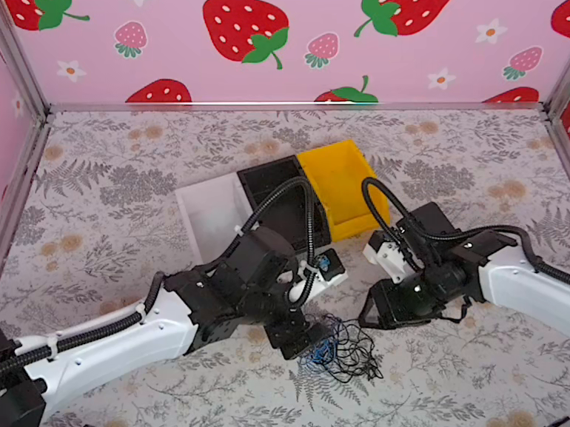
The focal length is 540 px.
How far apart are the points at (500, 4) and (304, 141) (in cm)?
48.2
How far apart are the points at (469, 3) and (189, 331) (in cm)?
86.6
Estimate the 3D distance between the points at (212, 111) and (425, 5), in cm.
50.8
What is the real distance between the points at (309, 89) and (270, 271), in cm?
66.8
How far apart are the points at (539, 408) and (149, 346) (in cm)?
64.1
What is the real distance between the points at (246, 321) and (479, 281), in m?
0.285
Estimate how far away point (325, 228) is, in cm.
97.2
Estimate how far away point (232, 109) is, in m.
1.231
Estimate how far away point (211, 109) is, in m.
1.231
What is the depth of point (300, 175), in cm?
102.2
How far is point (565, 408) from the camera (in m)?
0.829
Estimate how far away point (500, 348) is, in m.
0.887
